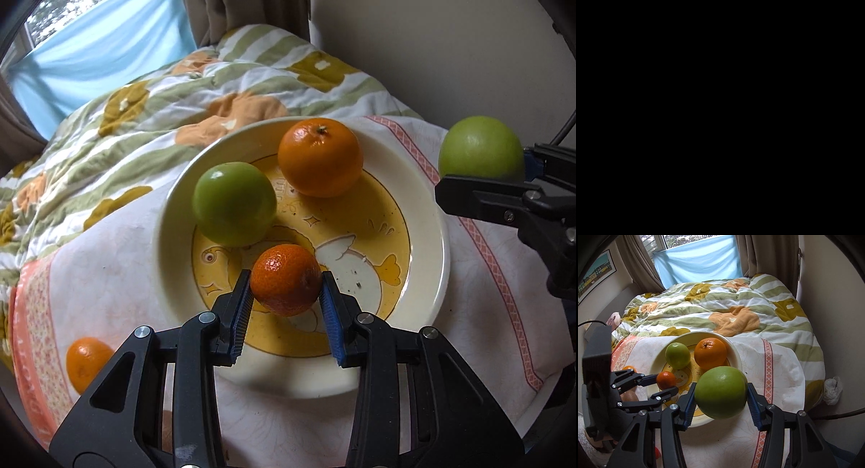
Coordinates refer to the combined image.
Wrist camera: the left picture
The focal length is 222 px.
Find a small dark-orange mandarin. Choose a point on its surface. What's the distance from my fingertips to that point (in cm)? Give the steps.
Where the fingertips would meet: at (286, 277), depth ≈ 13.1 cm
Small dark-orange mandarin: at (285, 279), depth ≈ 9.5 cm
Forward = object depth - fingertip depth = 9.5 - 13.1 = -3.6 cm
Right of the fingertips ≈ 0.0 cm
Down from the fingertips ≈ -0.9 cm
Total distance = √(forward² + right² + down²) = √((-3.6)² + 0.0² + (-0.9)²) = 3.7 cm
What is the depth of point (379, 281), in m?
0.136
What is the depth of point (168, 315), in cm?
10.4
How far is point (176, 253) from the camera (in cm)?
13.6
